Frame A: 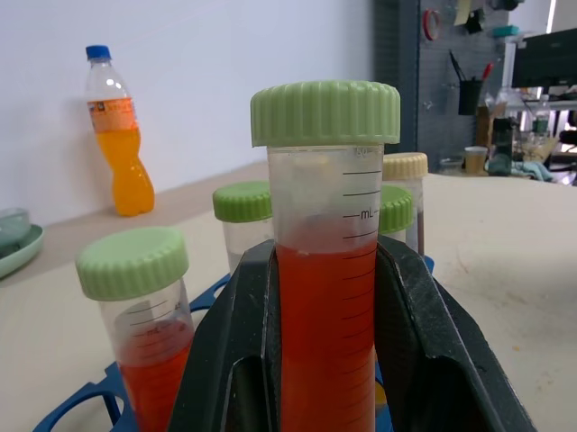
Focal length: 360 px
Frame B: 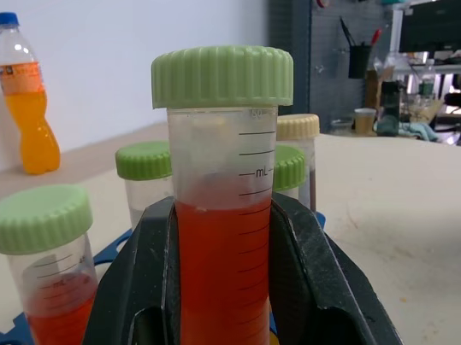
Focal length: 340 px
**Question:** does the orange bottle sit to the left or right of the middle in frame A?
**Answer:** Left.

